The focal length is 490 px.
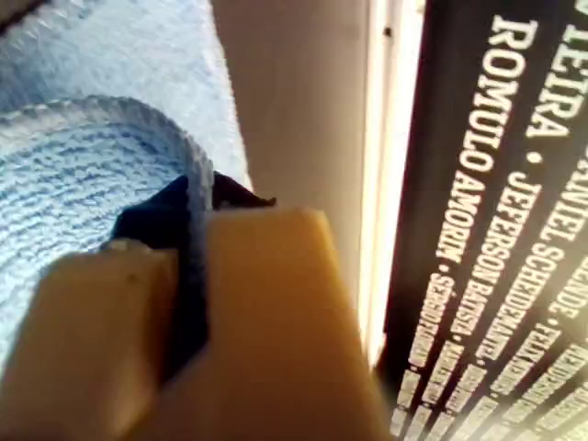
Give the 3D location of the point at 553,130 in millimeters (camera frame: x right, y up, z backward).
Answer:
(213, 73, -363)

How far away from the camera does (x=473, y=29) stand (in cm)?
32.6

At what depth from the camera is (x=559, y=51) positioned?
314 millimetres

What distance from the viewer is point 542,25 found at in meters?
0.305

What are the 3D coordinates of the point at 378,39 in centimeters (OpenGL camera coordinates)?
(6.1, 10.7, -27.4)

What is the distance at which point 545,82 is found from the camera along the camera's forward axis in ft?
1.099

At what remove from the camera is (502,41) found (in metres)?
0.325

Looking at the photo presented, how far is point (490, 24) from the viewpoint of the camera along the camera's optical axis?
318 millimetres

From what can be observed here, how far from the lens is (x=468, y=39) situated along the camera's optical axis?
0.334m

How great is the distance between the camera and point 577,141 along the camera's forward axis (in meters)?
0.360

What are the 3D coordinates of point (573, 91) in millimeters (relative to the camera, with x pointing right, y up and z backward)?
(209, 94, -331)

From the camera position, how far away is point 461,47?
0.341 metres
